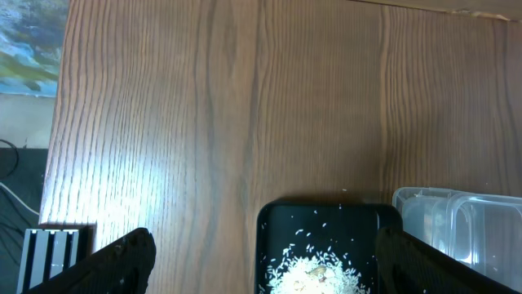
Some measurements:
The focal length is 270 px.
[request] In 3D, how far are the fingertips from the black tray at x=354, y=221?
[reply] Right now, the black tray is 31.2 centimetres from the gripper tips.
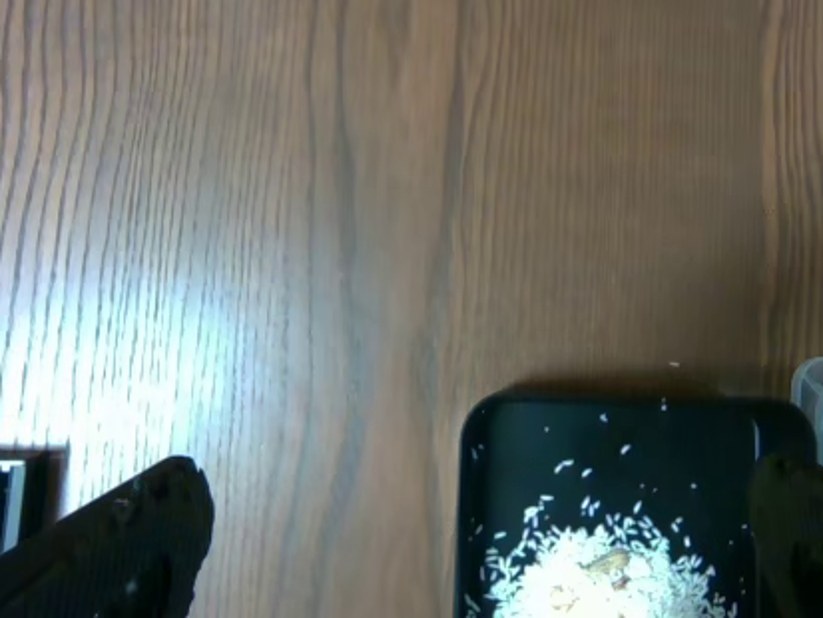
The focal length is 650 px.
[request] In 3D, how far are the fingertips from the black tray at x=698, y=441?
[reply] Right now, the black tray is 31.1 centimetres from the gripper tips.
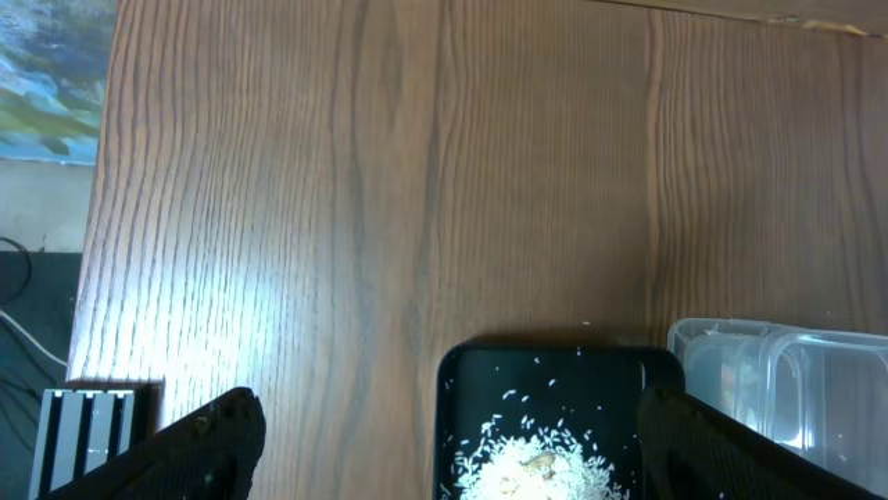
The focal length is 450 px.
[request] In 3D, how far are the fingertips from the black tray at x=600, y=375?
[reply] Right now, the black tray is 31.0 centimetres from the gripper tips.
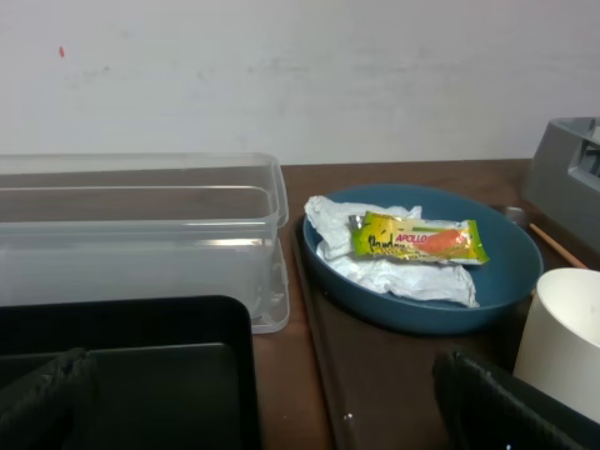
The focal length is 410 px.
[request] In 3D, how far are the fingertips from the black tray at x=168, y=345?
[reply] Right now, the black tray at x=168, y=345 is 23.5 centimetres from the gripper tips.
